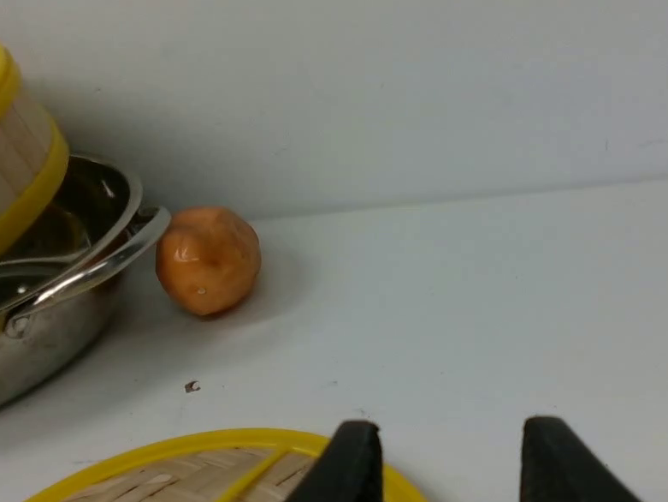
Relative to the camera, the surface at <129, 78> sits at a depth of 0.531 meters.
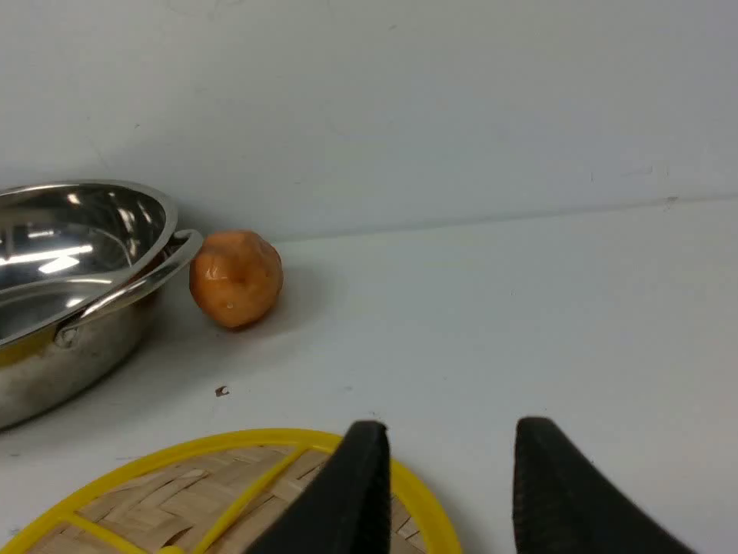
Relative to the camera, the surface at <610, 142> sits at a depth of 0.499 meters.
